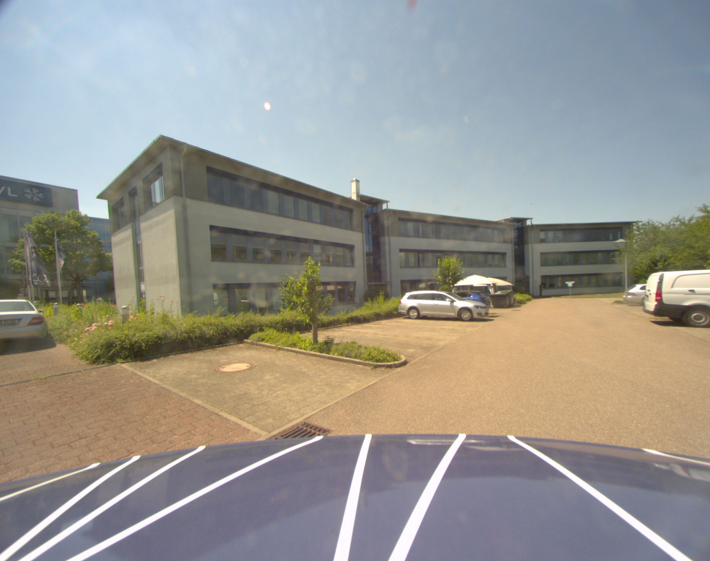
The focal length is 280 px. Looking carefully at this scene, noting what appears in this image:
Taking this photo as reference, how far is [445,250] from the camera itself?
1232 inches

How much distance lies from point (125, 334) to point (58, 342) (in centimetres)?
433

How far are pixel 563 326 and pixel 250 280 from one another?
16.0 m

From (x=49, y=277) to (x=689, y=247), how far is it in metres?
50.7

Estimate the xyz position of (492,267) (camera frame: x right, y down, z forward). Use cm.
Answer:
(1761, -165, 3471)

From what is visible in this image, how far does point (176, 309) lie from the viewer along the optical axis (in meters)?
14.7

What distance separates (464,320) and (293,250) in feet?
41.9

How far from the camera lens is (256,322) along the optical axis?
9016 mm

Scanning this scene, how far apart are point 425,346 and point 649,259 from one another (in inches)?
823

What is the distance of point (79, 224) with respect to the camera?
3132 cm

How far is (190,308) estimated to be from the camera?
1455 cm

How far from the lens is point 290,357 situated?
6909mm

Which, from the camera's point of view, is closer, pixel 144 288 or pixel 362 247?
pixel 144 288

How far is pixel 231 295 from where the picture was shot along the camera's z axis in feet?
54.1

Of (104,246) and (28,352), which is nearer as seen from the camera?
(28,352)

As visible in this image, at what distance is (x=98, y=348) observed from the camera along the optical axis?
20.6ft

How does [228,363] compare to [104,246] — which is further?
[104,246]

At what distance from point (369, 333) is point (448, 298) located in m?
4.97

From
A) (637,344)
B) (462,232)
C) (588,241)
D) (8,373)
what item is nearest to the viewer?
(8,373)

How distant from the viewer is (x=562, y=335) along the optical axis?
27.6ft

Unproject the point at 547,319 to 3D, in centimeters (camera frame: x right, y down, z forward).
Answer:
(876, 180, 1208)

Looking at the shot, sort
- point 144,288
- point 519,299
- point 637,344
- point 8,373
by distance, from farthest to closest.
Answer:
point 519,299 → point 144,288 → point 637,344 → point 8,373

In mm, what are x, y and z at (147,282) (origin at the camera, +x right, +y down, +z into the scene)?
(-12567, 151, 17580)
